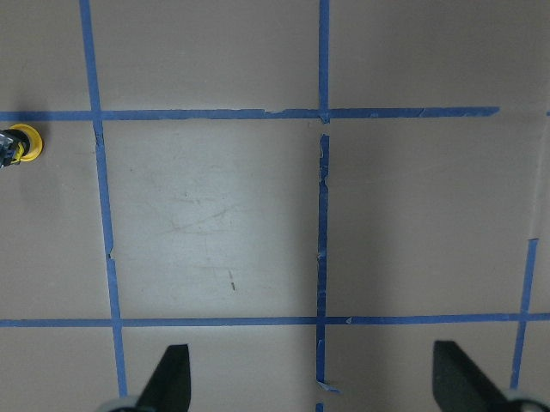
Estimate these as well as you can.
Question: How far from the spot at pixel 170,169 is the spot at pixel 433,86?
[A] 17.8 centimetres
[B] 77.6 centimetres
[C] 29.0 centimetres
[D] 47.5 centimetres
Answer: [C] 29.0 centimetres

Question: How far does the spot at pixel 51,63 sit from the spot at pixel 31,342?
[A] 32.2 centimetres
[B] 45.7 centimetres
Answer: [A] 32.2 centimetres

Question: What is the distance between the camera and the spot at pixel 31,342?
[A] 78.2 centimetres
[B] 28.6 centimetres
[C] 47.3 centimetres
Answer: [C] 47.3 centimetres

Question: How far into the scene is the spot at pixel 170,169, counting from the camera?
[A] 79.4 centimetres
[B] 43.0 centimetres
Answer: [B] 43.0 centimetres

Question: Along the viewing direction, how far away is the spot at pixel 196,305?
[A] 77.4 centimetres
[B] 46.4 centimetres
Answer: [B] 46.4 centimetres

